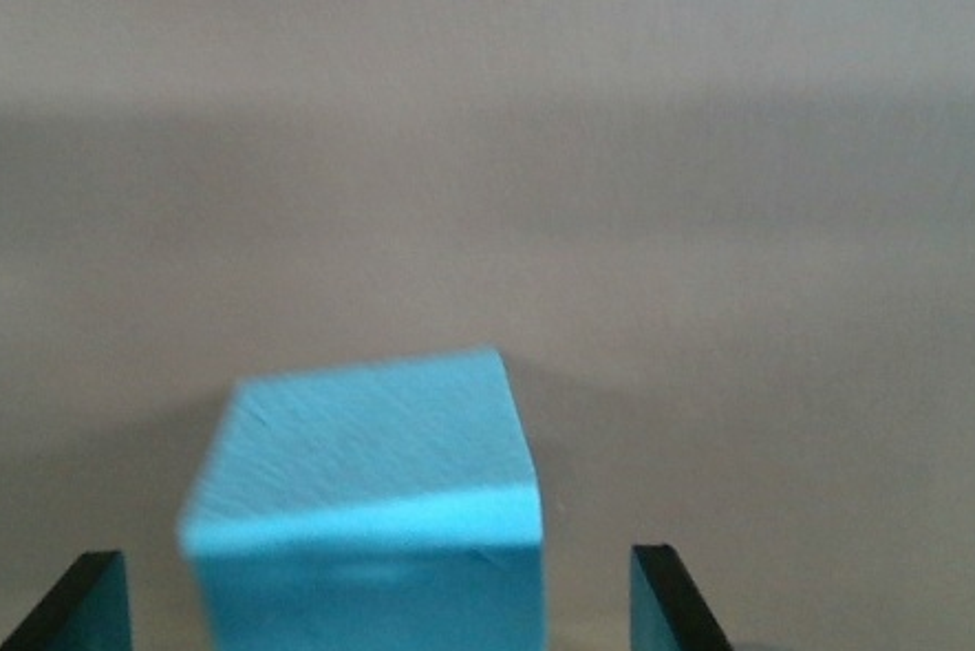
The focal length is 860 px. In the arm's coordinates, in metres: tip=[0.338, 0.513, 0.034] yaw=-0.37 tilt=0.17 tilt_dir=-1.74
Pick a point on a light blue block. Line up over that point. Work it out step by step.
Light blue block: at (369, 541)
Where the gripper would land: (383, 559)
Offset right in the image ≈ 0.000 m
Offset up in the image ≈ 0.023 m
Image right, in the arm's axes = (cos(yaw), sin(yaw)) = (cos(-0.37), sin(-0.37)) = (0.932, -0.362)
Image up, in the arm's axes = (-sin(yaw), cos(yaw)) = (0.362, 0.932)
Move = offset right × image right + offset up × image up = 0.000 × (0.932, -0.362) + 0.023 × (0.362, 0.932) = (0.008, 0.021) m
Target = tip + move = (0.338, 0.513) + (0.008, 0.021) = (0.346, 0.534) m
Distance to move = √(0.008² + 0.021²) = 0.022 m
Lined up to begin with (within 0.02 m)? 0.022 ≥ 0.02, so no
